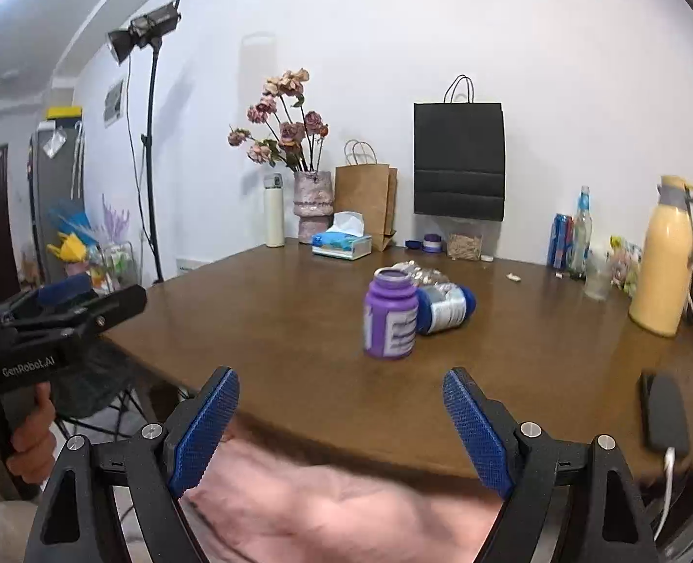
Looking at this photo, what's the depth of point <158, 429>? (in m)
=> About 0.067 metres from the camera.
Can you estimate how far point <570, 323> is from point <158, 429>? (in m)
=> About 0.562 metres.
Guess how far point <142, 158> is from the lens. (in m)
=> Roughly 1.364 metres from the viewpoint.
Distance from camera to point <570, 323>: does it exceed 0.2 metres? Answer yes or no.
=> Yes.
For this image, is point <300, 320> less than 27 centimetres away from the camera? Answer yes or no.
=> No.
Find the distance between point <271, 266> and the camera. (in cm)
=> 72.6 centimetres from the camera.
